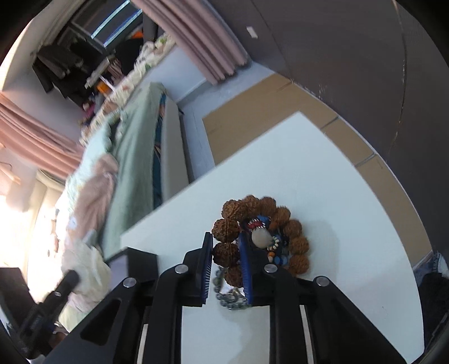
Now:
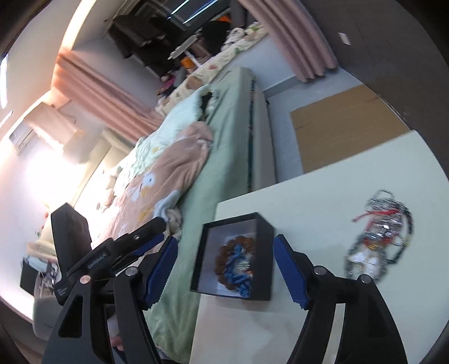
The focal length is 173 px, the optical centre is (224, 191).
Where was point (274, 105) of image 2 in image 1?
[188, 113]
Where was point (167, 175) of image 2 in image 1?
[84, 216]
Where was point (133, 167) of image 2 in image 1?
[67, 207]
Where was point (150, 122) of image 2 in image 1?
[76, 156]
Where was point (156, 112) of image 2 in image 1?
[80, 144]
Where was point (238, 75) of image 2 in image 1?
[146, 93]
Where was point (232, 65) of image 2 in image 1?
[143, 82]
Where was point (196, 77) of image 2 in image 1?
[111, 102]
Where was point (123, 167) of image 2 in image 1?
[59, 208]
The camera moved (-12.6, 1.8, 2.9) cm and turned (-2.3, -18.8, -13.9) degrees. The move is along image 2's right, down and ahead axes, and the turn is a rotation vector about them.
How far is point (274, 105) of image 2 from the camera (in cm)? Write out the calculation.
Same point in image 1: (188, 113)
Lens distortion: too large to triangulate
Estimated depth ≈ 138.4 cm
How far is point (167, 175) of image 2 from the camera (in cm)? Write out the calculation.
Same point in image 1: (84, 216)
Lens distortion: too large to triangulate
Estimated depth ≈ 54.6 cm
